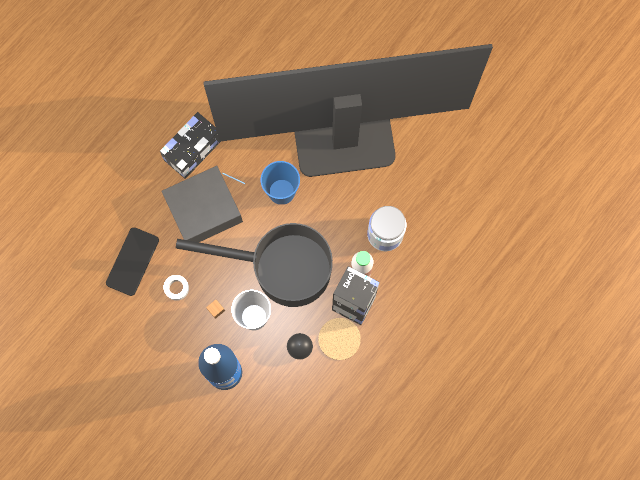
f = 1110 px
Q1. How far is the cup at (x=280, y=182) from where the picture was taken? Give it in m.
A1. 2.50 meters

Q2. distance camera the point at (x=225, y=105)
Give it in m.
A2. 2.22 meters

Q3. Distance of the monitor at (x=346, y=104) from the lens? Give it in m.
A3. 2.25 meters

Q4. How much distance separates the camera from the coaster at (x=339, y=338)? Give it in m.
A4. 2.42 meters

